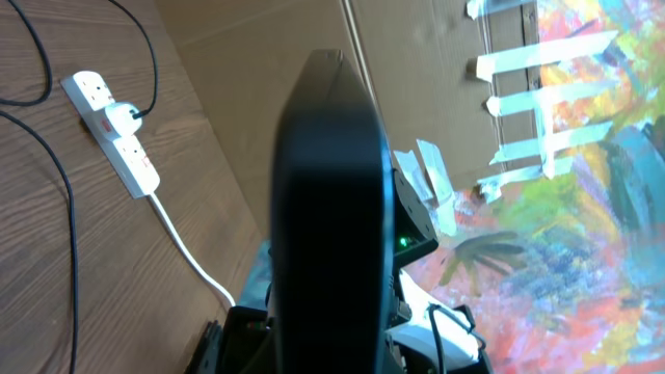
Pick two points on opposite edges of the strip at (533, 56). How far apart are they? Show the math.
Physical span ≈ 33.1 cm
Endpoints: (475, 71), (615, 36)
Apparent span = √((615 - 475)² + (71 - 36)²) = 144 px
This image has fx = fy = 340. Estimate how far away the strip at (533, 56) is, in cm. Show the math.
Distance from the camera = focal length × physical span / apparent span = 340 × 33.1 / 144 = 78.2 cm
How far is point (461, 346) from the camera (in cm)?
39.2
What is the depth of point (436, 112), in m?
0.894
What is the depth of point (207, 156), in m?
0.858
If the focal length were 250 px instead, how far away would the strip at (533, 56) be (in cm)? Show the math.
Distance from the camera = focal length × physical span / apparent span = 250 × 33.1 / 144 = 57.5 cm
